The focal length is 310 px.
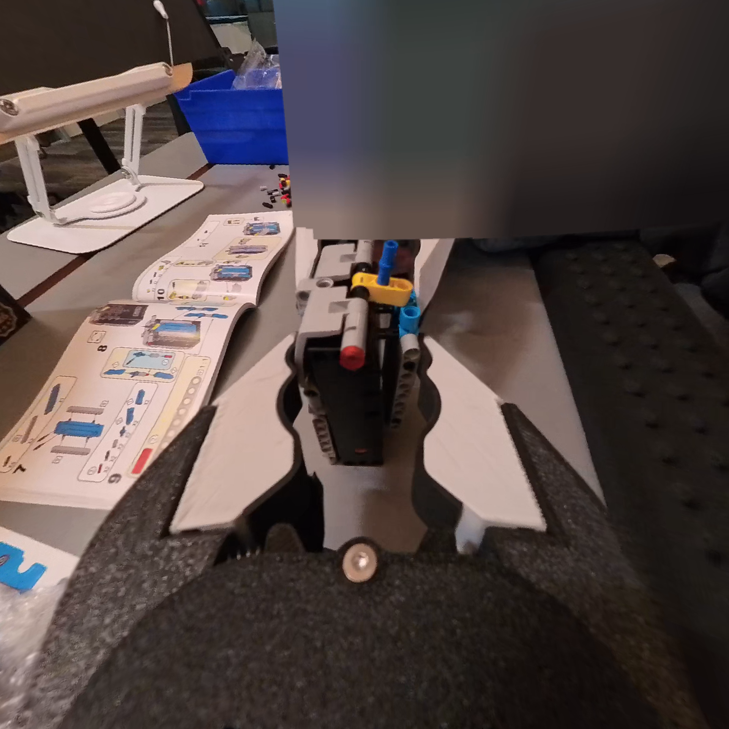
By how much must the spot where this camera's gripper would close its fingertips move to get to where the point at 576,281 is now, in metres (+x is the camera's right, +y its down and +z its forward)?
(0.181, -0.056, 0.108)

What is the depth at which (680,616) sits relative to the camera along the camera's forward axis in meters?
0.125

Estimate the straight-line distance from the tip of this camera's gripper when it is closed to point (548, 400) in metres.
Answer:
0.144

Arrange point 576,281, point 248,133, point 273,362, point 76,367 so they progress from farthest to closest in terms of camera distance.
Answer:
1. point 248,133
2. point 576,281
3. point 76,367
4. point 273,362

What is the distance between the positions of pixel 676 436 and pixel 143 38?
64.3cm

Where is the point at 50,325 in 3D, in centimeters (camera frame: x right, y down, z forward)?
(-29.3, -3.6, 28.5)

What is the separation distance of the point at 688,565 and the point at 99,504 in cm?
29.8

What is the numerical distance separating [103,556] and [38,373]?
0.289 m

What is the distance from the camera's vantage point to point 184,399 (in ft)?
0.712

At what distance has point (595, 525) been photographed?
6.1 cm

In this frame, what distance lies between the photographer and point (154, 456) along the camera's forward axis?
19.3 centimetres

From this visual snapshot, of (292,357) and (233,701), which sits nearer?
(233,701)

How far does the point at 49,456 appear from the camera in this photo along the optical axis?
197 millimetres

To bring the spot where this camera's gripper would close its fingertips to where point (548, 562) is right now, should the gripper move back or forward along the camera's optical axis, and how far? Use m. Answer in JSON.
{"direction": "back", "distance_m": 0.097}

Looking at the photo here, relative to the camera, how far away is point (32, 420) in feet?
0.704

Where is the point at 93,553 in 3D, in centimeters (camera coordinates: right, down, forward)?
(-5.0, 3.5, 5.6)

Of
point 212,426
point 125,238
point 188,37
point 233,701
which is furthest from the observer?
point 188,37

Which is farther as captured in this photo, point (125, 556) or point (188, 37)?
point (188, 37)

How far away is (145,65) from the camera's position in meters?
0.354

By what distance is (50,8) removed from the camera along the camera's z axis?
29.6 centimetres

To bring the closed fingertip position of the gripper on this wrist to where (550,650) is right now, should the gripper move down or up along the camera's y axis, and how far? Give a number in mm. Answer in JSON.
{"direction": "down", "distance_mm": 54}

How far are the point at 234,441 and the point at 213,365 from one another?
6.76 inches

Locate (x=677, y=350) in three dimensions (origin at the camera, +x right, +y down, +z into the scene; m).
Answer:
(0.211, -0.009, 0.206)

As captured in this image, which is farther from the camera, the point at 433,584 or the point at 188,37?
the point at 188,37

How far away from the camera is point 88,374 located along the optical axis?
9.08 inches

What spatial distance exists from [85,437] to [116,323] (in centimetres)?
9.8

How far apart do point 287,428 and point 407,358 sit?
0.057 m
